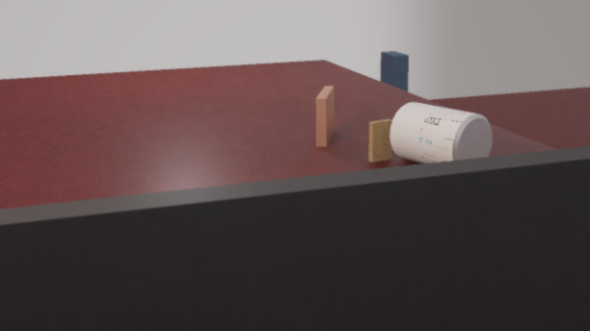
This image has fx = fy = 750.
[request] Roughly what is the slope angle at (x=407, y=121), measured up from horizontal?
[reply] about 56°
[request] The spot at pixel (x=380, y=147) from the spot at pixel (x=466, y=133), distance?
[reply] about 4.9 inches
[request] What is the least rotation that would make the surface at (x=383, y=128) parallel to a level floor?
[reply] about 90°
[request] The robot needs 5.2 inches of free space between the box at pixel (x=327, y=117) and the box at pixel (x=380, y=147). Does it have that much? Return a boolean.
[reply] false
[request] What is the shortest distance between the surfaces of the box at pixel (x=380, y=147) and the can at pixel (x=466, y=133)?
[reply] about 0.2 inches
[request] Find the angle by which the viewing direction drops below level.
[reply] about 16°
